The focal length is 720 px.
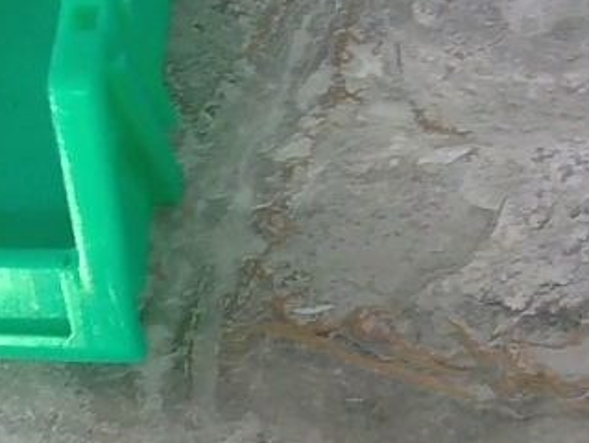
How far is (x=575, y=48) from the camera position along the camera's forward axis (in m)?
0.219

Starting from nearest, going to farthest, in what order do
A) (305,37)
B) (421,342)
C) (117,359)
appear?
(117,359), (421,342), (305,37)

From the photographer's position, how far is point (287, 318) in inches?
7.62

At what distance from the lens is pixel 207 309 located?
197 millimetres

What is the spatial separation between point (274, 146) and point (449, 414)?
0.091 metres

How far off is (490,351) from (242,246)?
7.1 cm

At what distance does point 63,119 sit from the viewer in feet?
0.452

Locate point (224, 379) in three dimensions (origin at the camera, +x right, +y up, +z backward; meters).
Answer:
(-0.019, -0.042, -0.188)

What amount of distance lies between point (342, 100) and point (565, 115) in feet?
0.206

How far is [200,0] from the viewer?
0.243m

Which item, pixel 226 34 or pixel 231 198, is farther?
pixel 226 34

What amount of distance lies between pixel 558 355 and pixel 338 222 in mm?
66

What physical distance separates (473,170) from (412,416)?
0.232 ft

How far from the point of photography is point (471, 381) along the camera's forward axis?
7.17 inches

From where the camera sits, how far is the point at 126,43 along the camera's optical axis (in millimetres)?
153

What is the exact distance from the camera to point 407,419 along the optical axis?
0.589 feet

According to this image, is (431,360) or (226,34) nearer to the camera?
(431,360)

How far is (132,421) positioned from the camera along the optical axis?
18.6 cm

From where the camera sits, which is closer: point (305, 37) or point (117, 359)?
point (117, 359)

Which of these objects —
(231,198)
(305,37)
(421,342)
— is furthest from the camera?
(305,37)

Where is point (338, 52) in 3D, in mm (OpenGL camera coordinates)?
(13, 52, -228)

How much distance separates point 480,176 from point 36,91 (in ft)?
0.463

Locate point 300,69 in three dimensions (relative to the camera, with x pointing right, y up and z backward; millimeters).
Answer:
(1, 47, -227)
